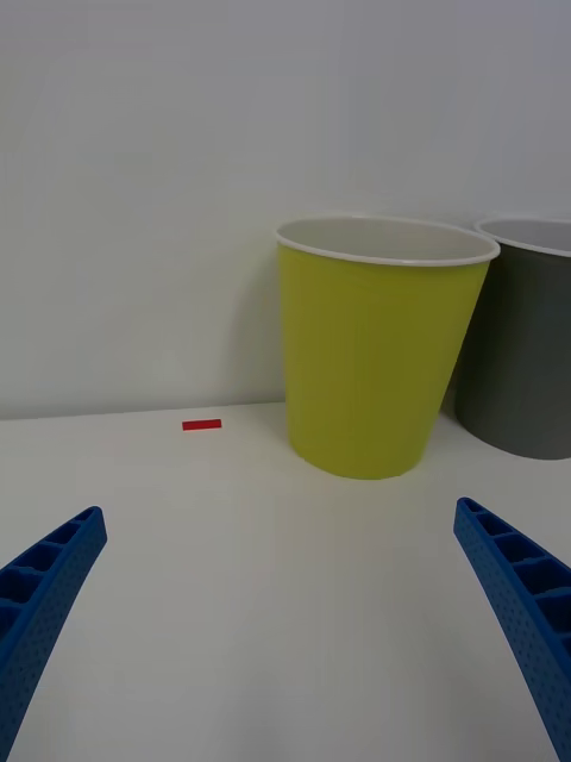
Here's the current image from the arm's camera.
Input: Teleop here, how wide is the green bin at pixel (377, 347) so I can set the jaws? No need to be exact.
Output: 7 inches.
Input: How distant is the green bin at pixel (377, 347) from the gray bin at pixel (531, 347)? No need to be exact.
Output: 7 inches.
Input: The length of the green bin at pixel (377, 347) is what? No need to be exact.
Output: 11 inches.
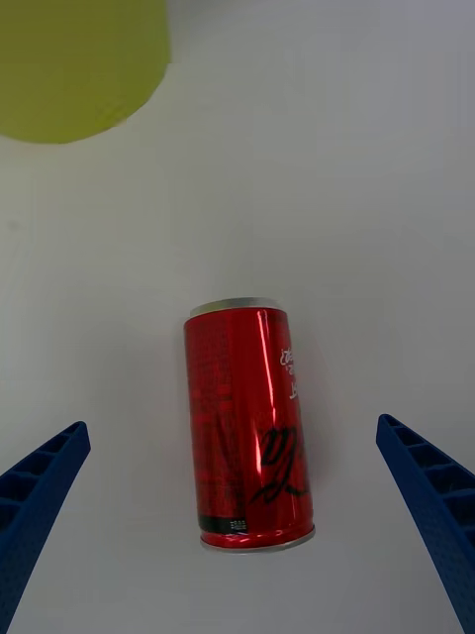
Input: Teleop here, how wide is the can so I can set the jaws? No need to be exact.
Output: 2 inches.
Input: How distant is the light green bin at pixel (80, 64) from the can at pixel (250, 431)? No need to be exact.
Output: 8 inches.
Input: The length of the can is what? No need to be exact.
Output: 4 inches.
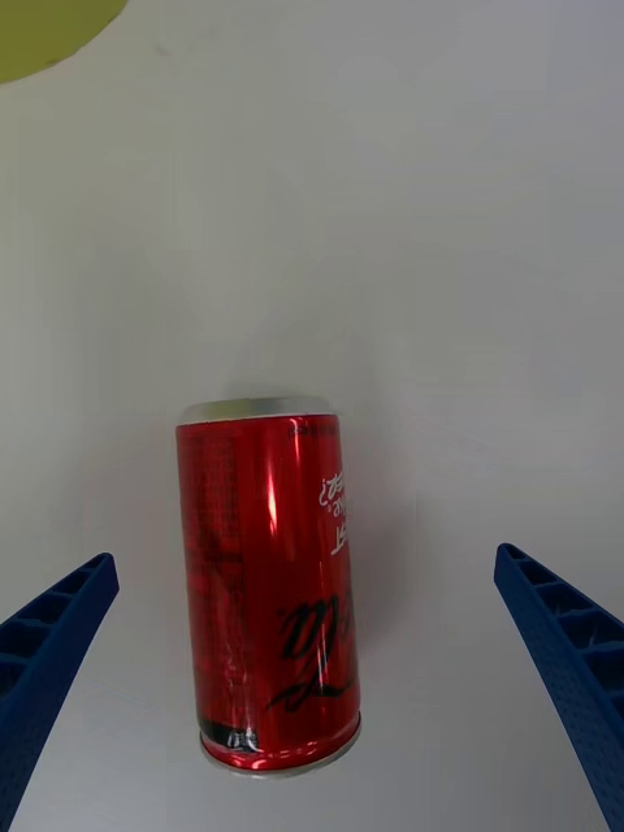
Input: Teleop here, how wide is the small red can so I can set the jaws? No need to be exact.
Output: 2 inches.
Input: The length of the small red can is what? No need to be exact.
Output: 4 inches.
